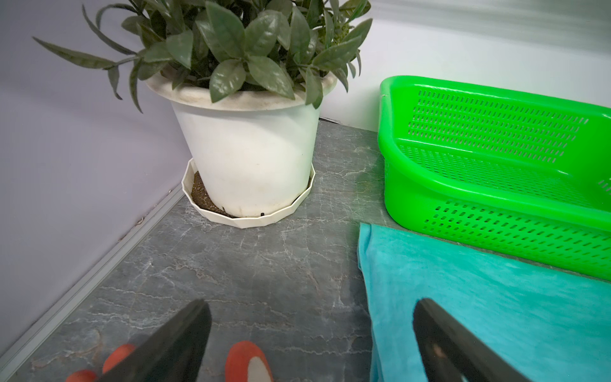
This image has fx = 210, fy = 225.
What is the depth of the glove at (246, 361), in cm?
14.7
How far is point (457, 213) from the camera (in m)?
0.202
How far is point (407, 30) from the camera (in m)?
0.339
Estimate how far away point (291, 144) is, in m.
0.196
